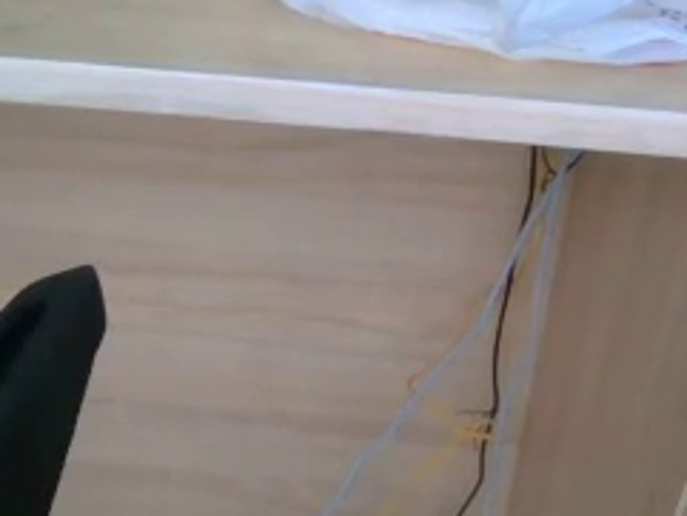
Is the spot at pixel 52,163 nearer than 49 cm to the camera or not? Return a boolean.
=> false
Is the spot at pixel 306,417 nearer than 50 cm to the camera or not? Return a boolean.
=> false
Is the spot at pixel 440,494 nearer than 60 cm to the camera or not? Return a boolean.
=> false
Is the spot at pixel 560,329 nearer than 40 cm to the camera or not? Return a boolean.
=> false
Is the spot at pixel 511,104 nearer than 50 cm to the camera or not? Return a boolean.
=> true
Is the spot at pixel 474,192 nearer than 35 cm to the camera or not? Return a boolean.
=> false
